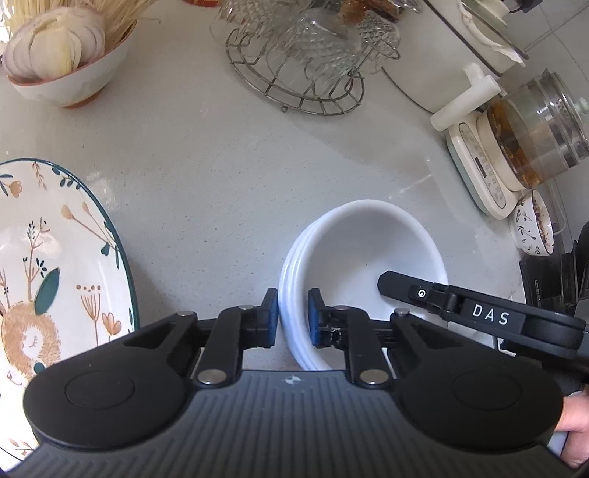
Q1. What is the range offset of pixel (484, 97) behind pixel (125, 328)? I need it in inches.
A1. Around 5.1 in

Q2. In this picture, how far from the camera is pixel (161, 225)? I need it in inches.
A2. Around 7.0 in

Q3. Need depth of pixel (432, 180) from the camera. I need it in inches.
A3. Around 12.3 in

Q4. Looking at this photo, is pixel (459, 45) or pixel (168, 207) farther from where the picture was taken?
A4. Pixel (459, 45)

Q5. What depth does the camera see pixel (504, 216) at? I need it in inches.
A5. Around 12.6 in

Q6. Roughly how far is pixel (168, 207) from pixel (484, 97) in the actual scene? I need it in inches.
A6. Around 14.0 in

